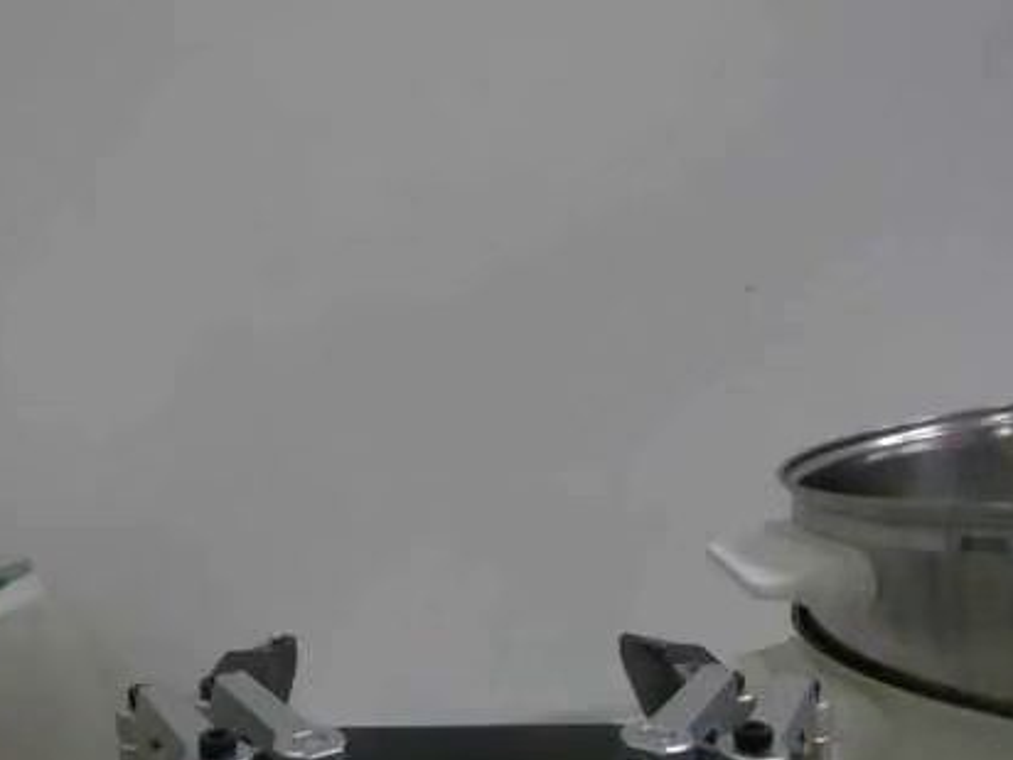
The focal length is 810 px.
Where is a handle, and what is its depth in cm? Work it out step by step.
Pixel: (785, 564)
Edge pixels: (716, 563), (869, 563)
Apparent span = 869 - 716 = 153 px
Real span ≈ 6.3 cm
Depth = focal length * real span / apparent span = 810 * 6.3 / 153 = 33.4 cm
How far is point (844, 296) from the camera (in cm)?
62.1
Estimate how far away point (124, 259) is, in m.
0.69
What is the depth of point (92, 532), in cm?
71.8
